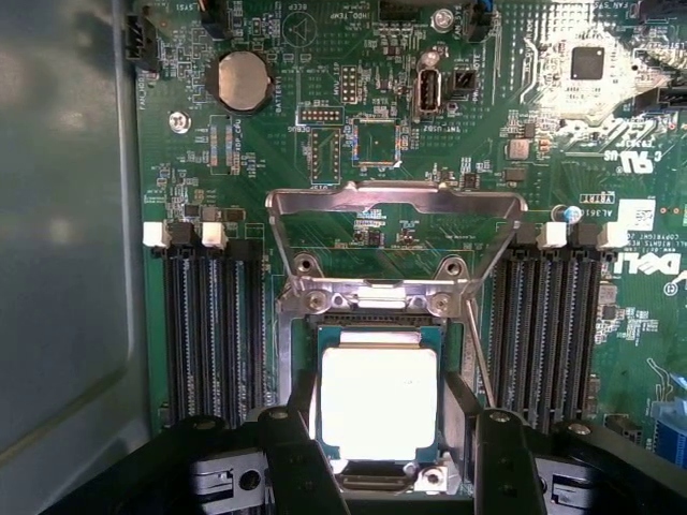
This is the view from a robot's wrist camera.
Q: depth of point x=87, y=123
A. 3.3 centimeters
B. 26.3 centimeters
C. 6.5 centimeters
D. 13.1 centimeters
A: D. 13.1 centimeters
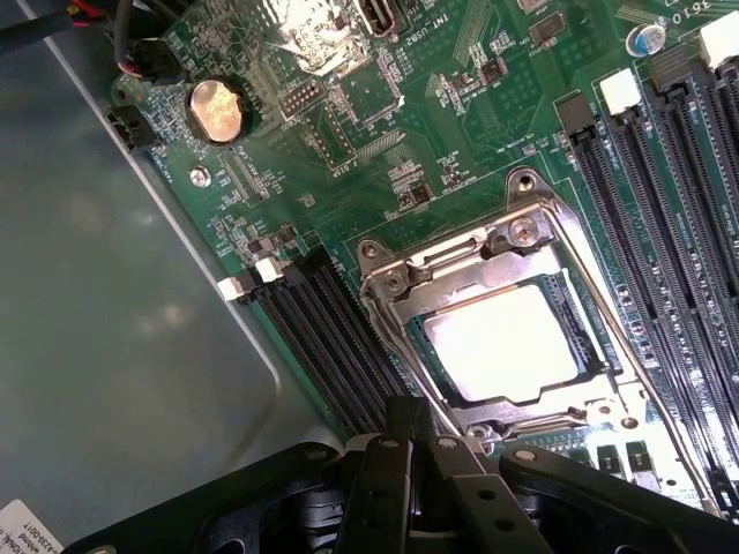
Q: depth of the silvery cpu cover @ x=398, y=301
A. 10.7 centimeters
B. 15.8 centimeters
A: B. 15.8 centimeters
